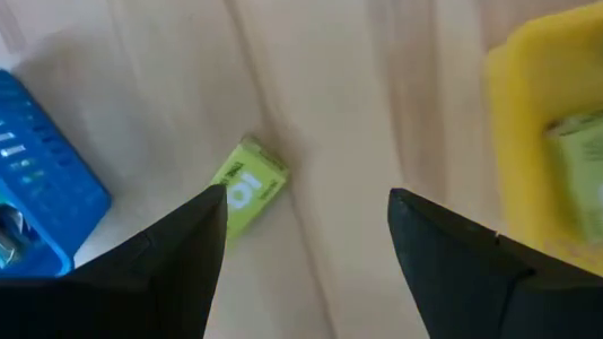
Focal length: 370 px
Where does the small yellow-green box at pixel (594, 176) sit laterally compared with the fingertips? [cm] right by 14.0
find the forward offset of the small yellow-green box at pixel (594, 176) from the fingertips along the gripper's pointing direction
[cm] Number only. 5.8
